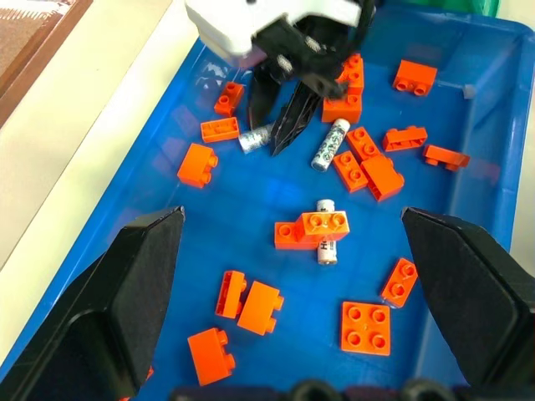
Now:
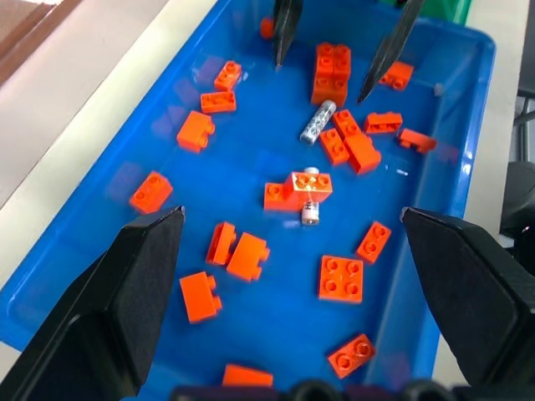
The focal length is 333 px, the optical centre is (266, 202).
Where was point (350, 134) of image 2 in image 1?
[368, 157]
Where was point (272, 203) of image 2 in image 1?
[283, 244]
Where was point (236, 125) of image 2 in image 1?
[240, 155]
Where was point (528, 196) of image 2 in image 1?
out of view
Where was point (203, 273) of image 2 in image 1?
[213, 330]
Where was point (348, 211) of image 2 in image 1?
[369, 247]
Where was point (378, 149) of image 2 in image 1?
[400, 171]
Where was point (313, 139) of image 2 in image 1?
[325, 166]
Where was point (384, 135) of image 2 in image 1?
[407, 153]
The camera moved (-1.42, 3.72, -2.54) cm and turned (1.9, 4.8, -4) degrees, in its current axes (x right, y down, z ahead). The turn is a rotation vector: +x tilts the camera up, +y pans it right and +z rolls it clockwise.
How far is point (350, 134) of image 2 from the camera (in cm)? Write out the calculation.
Same point in image 1: (368, 157)
Lens distortion: small
With the camera's turn undone = (368, 157) rotated by (-1.9, -4.8, 4) degrees = (340, 175)
Disparity in y = 175 − 134 = 41 px
Pixels from centre = 175 − 202 = -27 px
Depth = (focal length × move down − pixels from centre × move ahead) / disparity = (333 × 3.72 − (-27) × (-2.54)) / 41 = (1238.76 − 68.58) / 41 = 1170.18 / 41 = 28.5 cm
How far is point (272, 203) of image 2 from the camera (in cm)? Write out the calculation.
Same point in image 1: (283, 244)
Lens distortion: small
With the camera's turn undone = (283, 244) rotated by (-1.9, -4.8, 4) degrees = (252, 255)
Disparity in y = 255 − 203 = 52 px
Pixels from centre = 255 − 202 = 53 px
Depth = (focal length × move down − pixels from centre × move ahead) / disparity = (333 × 3.72 − 53 × (-2.54)) / 52 = (1238.76 − (-134.62)) / 52 = 1373.38 / 52 = 26.4 cm
